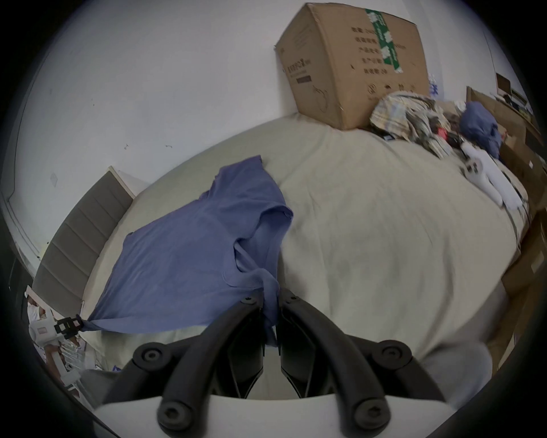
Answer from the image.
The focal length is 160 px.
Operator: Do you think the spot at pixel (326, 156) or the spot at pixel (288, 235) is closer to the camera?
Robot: spot at pixel (288, 235)
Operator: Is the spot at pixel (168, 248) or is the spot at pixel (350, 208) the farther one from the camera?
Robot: spot at pixel (168, 248)
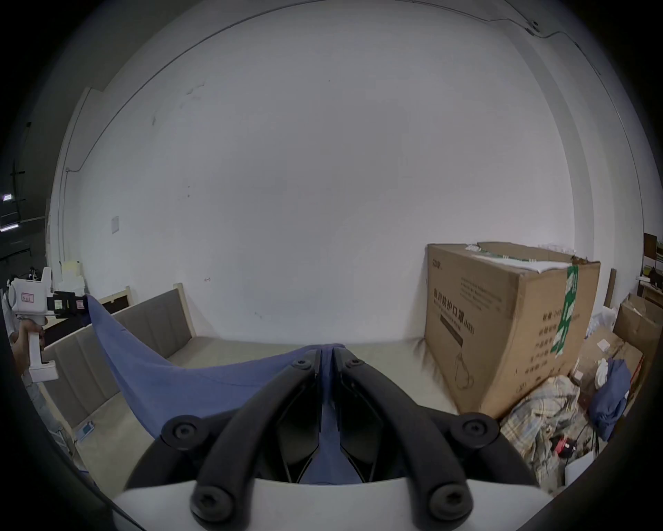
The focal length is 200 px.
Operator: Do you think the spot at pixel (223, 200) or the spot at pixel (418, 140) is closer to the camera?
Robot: spot at pixel (418, 140)
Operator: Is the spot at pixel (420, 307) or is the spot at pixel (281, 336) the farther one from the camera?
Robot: spot at pixel (281, 336)
